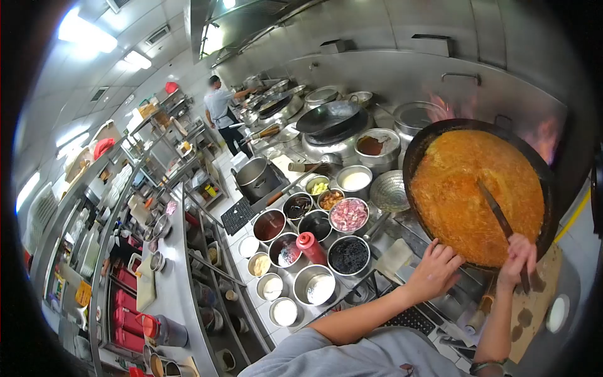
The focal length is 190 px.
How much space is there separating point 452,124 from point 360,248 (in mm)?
709

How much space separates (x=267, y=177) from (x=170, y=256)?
49.73 inches

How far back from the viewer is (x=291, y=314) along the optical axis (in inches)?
24.62

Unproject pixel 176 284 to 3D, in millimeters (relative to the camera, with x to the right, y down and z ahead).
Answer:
(-913, 623, 929)

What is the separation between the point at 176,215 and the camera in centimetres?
151.6

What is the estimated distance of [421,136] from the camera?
26.91 inches

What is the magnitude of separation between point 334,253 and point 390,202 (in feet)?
1.200

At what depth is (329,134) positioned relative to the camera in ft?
4.008

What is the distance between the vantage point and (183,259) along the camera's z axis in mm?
1068

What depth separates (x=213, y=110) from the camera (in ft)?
9.329

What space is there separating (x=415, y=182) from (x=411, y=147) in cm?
16.4

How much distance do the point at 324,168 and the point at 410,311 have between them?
125.6 centimetres

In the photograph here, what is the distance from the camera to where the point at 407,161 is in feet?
2.073

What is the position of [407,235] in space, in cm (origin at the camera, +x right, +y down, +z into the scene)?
(40.2, 19.2, 74.7)

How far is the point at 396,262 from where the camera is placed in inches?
25.08

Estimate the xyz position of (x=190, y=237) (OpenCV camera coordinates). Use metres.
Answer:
(-1.250, 0.470, 1.625)

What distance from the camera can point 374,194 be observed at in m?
0.897

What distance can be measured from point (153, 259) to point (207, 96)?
281.1 centimetres
